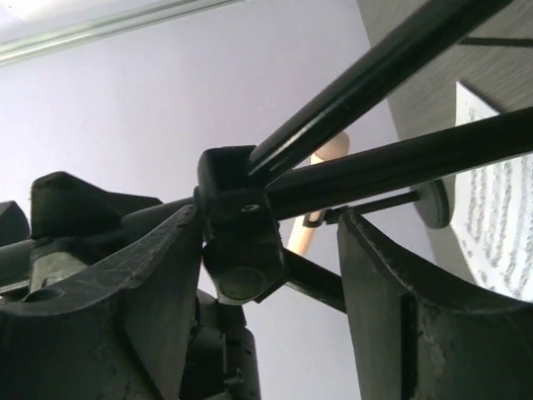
### If the picture were rotated 90 degrees to the left, would the leg hinge block at x=235, y=212 sit above or below the tripod legs at x=457, y=9? Format: JSON
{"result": "below"}

### Suppose a hand presses on the camera-view left side of the tripod legs at x=457, y=9 and shoves it sideways; will the tripod legs at x=457, y=9 go away from the gripper or toward the gripper? Format: JSON
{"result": "away from the gripper"}

